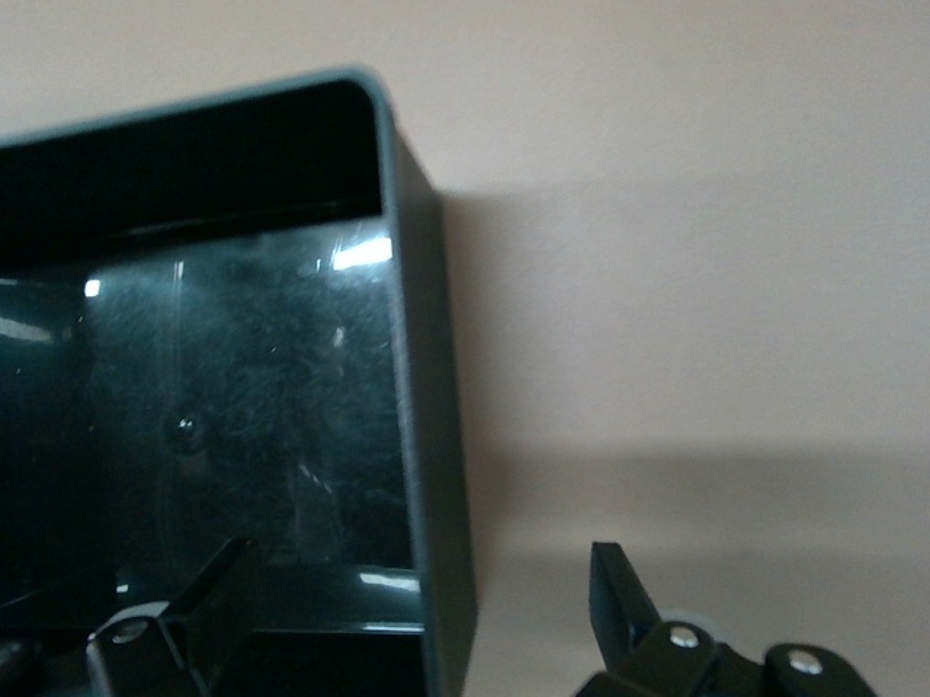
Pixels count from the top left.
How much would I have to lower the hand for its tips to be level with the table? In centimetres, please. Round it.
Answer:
10
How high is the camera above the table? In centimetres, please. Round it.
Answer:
26
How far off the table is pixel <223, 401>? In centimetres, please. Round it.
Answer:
0
